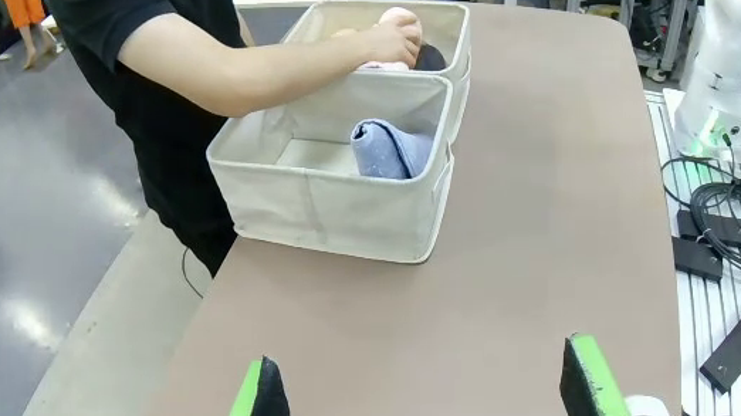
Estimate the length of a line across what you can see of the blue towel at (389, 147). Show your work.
Actual span ≈ 5.9 cm
Endpoints: (382, 177), (395, 126)
Span in the image = sqrt((395 - 382)^2 + (177 - 126)^2) = 53 px
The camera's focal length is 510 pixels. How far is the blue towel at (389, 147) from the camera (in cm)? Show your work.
Distance = focal length * actual span / span in the image = 510 * 5.9 / 53 = 56.8 cm
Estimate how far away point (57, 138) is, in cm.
256.7
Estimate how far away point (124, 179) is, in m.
2.23
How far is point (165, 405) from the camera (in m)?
0.54
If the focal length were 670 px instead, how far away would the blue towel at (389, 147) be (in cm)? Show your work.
Distance = focal length * actual span / span in the image = 670 * 5.9 / 53 = 74.6 cm
